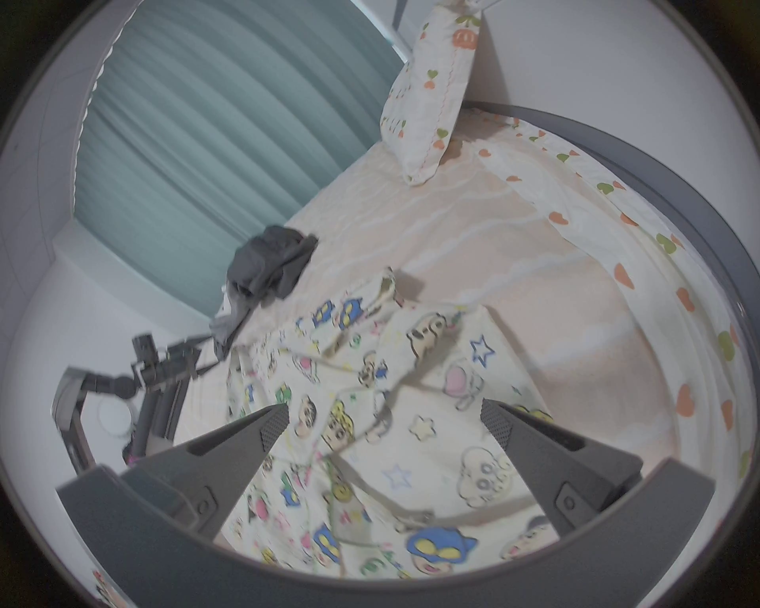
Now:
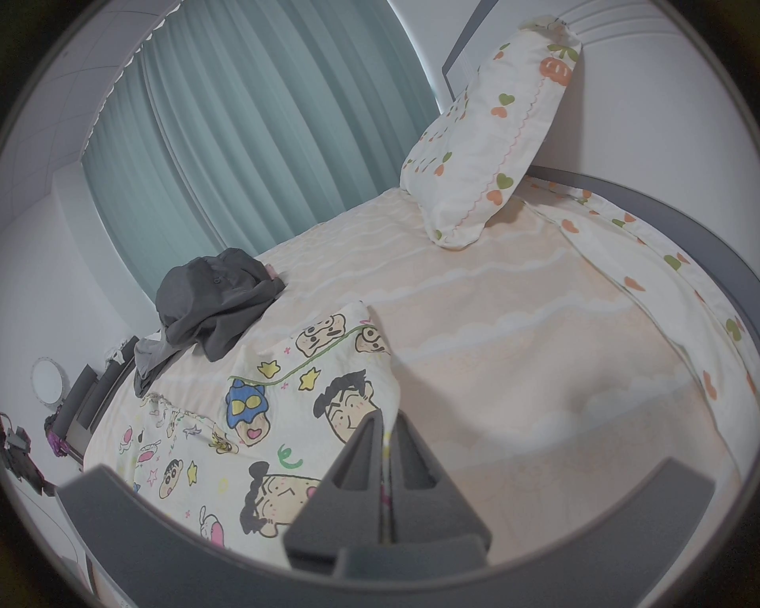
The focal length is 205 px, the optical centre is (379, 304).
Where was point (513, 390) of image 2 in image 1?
[434, 237]
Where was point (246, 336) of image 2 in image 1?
[304, 273]
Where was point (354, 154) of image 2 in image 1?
[335, 120]
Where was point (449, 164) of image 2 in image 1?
[406, 128]
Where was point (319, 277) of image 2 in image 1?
[340, 225]
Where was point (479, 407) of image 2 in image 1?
[422, 246]
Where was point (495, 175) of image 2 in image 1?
[435, 130]
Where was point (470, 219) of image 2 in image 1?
[427, 163]
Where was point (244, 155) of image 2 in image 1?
[236, 150]
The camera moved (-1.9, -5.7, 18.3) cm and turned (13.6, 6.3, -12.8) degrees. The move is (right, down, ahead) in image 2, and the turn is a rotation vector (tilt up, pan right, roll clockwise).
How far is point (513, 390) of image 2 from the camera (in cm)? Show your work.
Match in image 1: (434, 237)
Lens distortion: too large to triangulate
Depth ≈ 9.5 cm
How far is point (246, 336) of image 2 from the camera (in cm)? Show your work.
Match in image 1: (304, 273)
Lens distortion: too large to triangulate
Depth ≈ 28.8 cm
